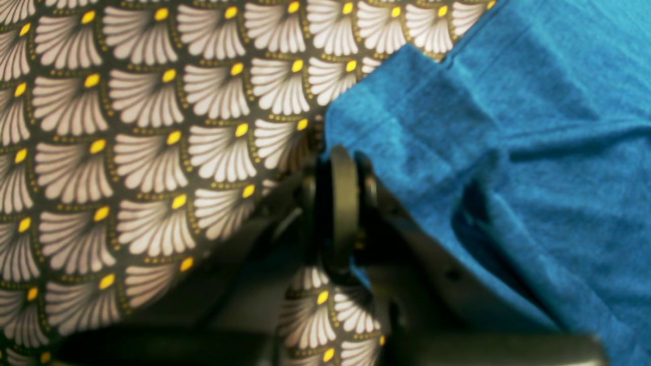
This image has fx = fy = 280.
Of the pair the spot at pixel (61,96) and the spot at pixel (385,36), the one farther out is the spot at pixel (385,36).
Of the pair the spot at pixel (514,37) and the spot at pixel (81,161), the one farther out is the spot at pixel (514,37).
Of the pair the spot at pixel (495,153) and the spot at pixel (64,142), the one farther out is the spot at pixel (495,153).
